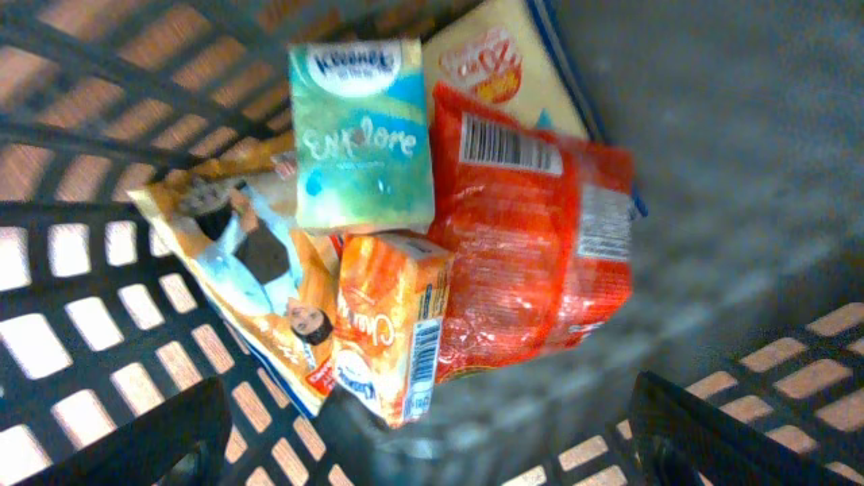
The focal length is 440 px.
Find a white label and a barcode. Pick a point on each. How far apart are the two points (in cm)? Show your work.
White label: at (604, 222), depth ≈ 18.7 cm
Barcode: at (493, 146), depth ≈ 17.8 cm
Difference across the image ≈ 5.7 cm
Depth difference = 18.7 - 17.8 = 0.9 cm
Straight-line distance = √(difference across the image² + depth difference²) = √(5.7² + 0.9²) = 5.8 cm
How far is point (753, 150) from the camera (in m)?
0.232
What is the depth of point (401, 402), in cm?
17.7
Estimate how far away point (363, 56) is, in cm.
17.0
